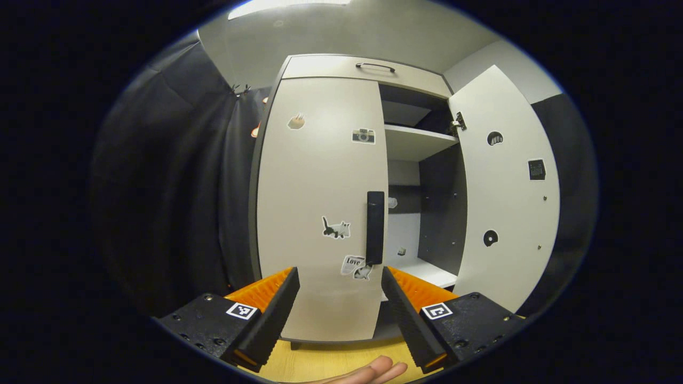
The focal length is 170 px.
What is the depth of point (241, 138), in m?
0.73
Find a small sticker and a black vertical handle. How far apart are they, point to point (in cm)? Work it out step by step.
Small sticker: at (338, 231), depth ≈ 30.2 cm
Black vertical handle: at (375, 195), depth ≈ 27.5 cm
Difference in the image plane ≈ 9.7 cm
Depth difference = 30.2 - 27.5 = 2.7 cm
Straight-line distance = √(difference in the image plane² + depth difference²) = √(9.7² + 2.7²) = 10.1 cm
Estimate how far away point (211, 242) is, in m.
0.60
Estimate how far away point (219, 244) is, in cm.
67.4
